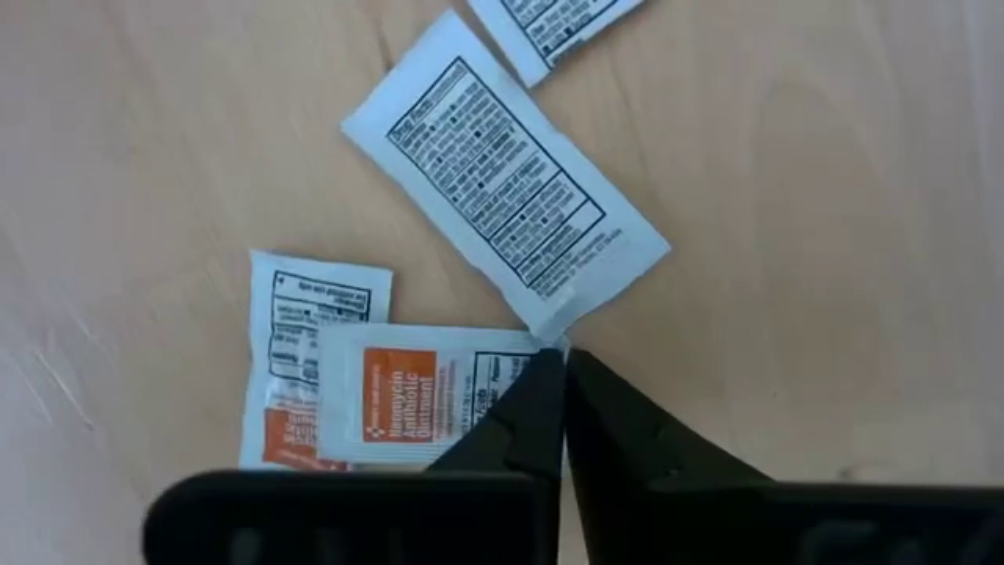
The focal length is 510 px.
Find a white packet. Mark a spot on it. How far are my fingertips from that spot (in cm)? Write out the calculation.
Where the fingertips would meet: pixel (553, 376), depth: about 11.0 cm
White packet: pixel (538, 220), depth: about 10.3 cm
Ahead = object depth - fingertip depth = 10.3 - 11.0 = -0.7 cm
Right of the fingertips: about -0.4 cm
Down from the fingertips: about -3.3 cm
Straight-line distance = sqrt(ahead^2 + right^2 + down^2) = sqrt((-0.7)^2 + (-0.4)^2 + (-3.3)^2) = 3.4 cm
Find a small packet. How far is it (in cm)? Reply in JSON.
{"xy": [416, 379], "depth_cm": 11.1}
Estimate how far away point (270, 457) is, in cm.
11.8
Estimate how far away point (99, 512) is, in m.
0.12
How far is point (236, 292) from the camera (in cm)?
11.2
